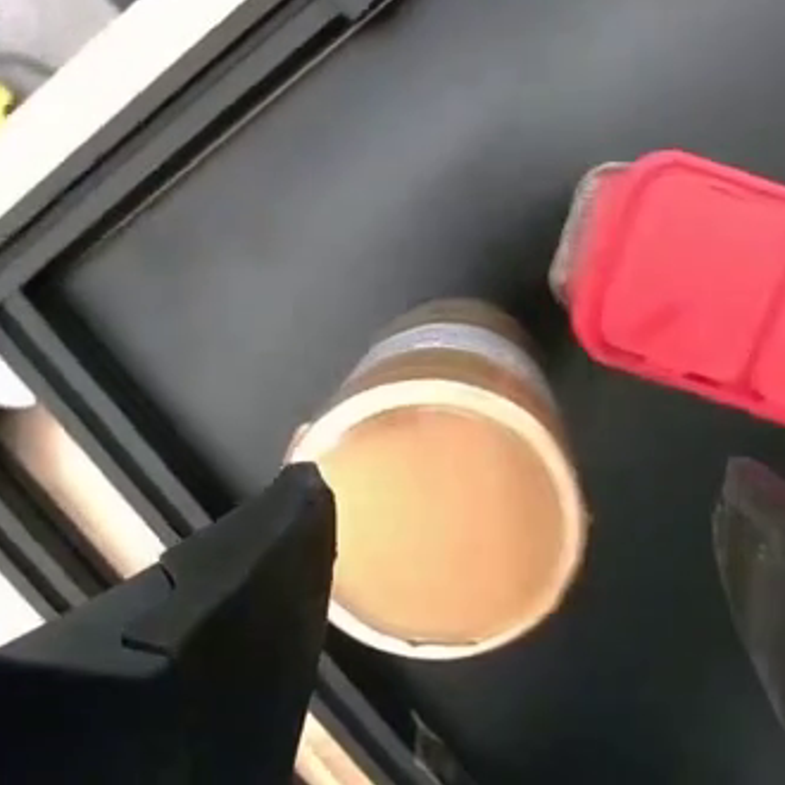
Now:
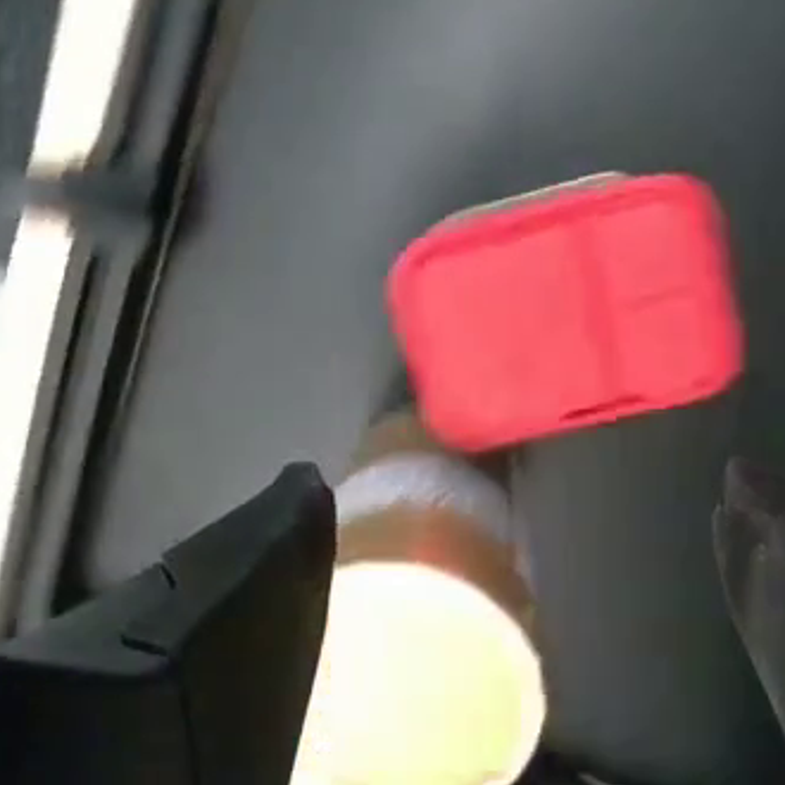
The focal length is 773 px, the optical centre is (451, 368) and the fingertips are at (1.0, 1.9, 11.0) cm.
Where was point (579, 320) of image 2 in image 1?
[756, 303]
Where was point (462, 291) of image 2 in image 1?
[677, 217]
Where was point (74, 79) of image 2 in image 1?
out of view
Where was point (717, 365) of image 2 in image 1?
out of view
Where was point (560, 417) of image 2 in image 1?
[682, 373]
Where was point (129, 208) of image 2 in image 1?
out of view
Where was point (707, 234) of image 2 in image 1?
out of view
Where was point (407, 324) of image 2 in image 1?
[612, 223]
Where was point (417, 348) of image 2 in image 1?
[605, 250]
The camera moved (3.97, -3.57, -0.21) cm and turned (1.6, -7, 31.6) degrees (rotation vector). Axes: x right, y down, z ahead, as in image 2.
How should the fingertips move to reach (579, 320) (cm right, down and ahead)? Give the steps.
Match in image 1: (756, 303)
Lens distortion: small
Without the rotation = (756, 303) rotated by (-1.6, 7, -31.6) degrees = (785, 137)
Disparity in x = 785 - 579 = 206 px
Pixels from centre = 785 - 451 = 334 px
Depth = (focal length × move right - pixels from centre × move ahead) / disparity = (773 × 3.97 - 334 × (-0.21)) / 206 = (3068.81 - (-70.14)) / 206 = 3138.95 / 206 = 15.2 cm
Right of the camera = (x - centre x) × depth / focal length = (579 - 451) × 15.2 / 773 = 2.5 cm
Down from the camera = (y - centre y) × depth / focal length = (320 - 368) × 15.2 / 773 = -0.9 cm
From the fingertips = (right, down, depth) - fingertips = (2.5, -0.9, 15.2) - (1.0, 1.9, 11.0) = (1.5, -2.8, 4.2) cm
Between the fingers? no
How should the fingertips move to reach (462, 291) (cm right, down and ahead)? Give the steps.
Match in image 1: (677, 217)
Lens distortion: small
Without the rotation = (677, 217) rotated by (-1.6, 7, -31.6) degrees = (664, 109)
Disparity in x = 664 - 462 = 202 px
Pixels from centre = 664 - 451 = 213 px
Depth = (focal length × move right - pixels from centre × move ahead) / disparity = (773 × 3.97 - 213 × (-0.21)) / 202 = (3068.81 - (-44.73)) / 202 = 3113.54 / 202 = 15.4 cm
Right of the camera = (x - centre x) × depth / focal length = (462 - 451) × 15.4 / 773 = 0.2 cm
Down from the camera = (y - centre y) × depth / focal length = (291 - 368) × 15.4 / 773 = -1.5 cm
From the fingertips = (right, down, depth) - fingertips = (0.2, -1.5, 15.4) - (1.0, 1.9, 11.0) = (-0.8, -3.4, 4.4) cm
Between the fingers? no
